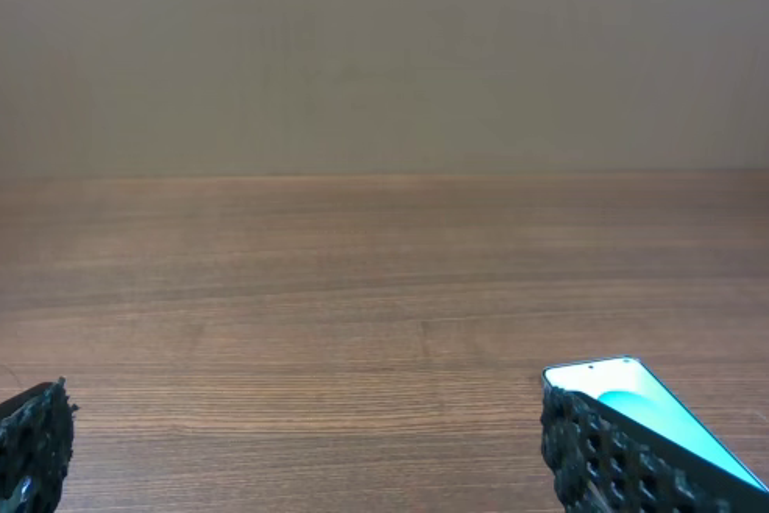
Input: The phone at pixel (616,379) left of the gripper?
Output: nope
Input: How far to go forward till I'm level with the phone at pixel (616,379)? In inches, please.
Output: around 6.9 inches
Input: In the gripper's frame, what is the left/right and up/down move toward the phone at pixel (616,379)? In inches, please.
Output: 7.5 inches right and 6.0 inches down
